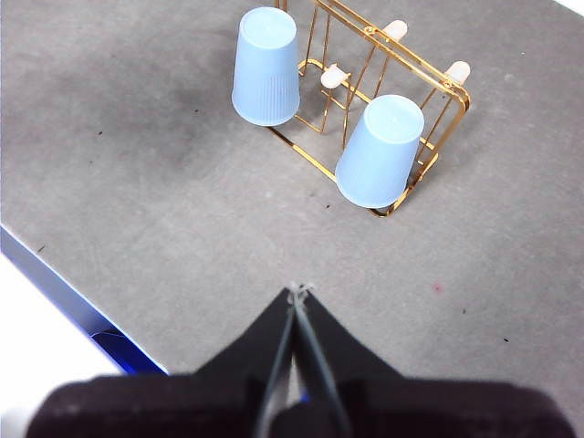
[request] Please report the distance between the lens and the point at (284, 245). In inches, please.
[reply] 19.0 in from the camera.
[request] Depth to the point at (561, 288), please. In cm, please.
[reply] Somewhere near 48.6 cm.
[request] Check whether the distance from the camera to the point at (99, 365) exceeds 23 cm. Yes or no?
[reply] yes
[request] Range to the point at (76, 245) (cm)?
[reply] It's roughly 46.1 cm from the lens.
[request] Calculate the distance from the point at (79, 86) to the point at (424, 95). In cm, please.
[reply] It comes to 46.3 cm.
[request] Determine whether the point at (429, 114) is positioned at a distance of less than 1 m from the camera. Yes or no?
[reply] yes
